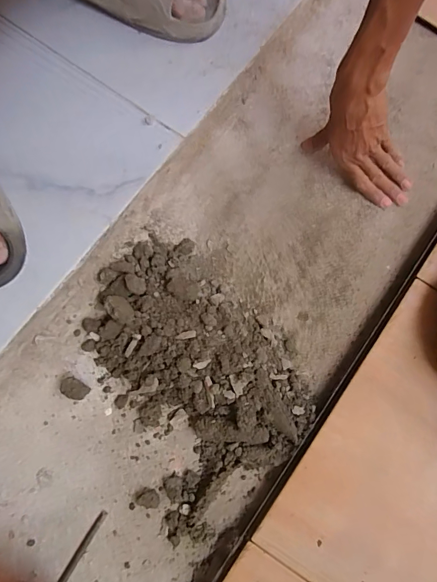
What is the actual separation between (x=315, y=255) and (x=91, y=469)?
1.363 ft

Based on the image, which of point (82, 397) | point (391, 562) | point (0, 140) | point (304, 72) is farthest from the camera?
point (304, 72)

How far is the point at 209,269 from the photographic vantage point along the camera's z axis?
22.63 inches

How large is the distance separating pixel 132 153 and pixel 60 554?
1.703ft

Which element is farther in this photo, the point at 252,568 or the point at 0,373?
the point at 0,373

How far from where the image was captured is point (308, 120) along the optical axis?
2.105 feet

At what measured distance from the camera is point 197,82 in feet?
2.03

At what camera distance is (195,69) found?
624mm

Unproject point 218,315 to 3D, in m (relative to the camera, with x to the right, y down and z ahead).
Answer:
(0.004, 0.037, 0.528)

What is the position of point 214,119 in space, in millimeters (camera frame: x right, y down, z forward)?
(2, -250, 646)

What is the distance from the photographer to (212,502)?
0.47m

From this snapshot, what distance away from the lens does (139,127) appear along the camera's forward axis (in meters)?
0.60

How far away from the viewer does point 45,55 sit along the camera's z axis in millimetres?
635

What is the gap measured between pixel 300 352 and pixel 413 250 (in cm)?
23.1

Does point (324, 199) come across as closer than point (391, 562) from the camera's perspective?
No

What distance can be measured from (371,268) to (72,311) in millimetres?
422

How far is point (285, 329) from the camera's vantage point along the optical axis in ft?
1.76

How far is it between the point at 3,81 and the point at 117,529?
608 mm

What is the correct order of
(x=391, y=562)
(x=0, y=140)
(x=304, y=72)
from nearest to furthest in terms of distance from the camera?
(x=391, y=562)
(x=0, y=140)
(x=304, y=72)

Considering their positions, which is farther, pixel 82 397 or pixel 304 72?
pixel 304 72

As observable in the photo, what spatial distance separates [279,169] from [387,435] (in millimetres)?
414

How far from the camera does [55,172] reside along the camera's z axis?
581 millimetres

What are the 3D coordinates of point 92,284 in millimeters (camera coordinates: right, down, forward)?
(-167, -1, 577)
